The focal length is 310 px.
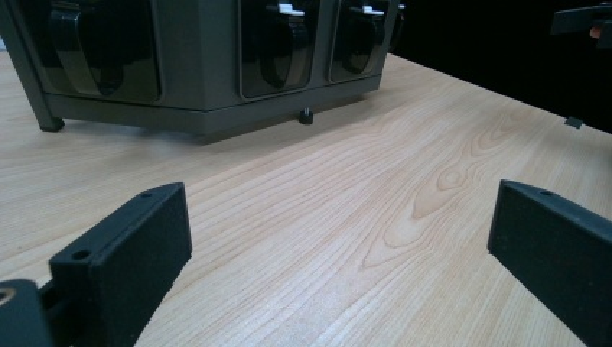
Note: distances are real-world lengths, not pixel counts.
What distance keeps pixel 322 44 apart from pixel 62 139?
0.235 m

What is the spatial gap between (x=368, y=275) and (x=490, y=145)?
0.885 feet

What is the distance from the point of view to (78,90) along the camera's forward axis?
21.6 cm

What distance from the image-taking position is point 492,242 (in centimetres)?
9.7

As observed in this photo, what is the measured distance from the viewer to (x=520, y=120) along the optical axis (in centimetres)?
44.9

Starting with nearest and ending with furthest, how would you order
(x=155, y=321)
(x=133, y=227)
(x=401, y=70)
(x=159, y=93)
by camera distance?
(x=133, y=227) → (x=155, y=321) → (x=159, y=93) → (x=401, y=70)

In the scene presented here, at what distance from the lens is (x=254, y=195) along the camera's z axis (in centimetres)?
23.1

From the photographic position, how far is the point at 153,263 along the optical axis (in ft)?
0.241

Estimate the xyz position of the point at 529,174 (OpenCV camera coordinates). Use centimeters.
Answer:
(23.0, 0.0, 32.1)

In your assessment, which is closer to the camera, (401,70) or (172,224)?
(172,224)

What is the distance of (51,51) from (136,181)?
0.365 feet

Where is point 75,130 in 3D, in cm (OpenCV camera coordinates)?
(-19.7, -3.7, 26.6)

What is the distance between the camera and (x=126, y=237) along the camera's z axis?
6.3 cm

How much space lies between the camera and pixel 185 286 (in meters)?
0.163

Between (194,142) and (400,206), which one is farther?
(194,142)

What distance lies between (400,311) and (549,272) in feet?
0.347

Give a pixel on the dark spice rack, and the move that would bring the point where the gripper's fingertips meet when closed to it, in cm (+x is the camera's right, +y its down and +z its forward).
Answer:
(195, 65), offset (-8.9, -8.5, 11.1)

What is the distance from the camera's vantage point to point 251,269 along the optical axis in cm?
17.8
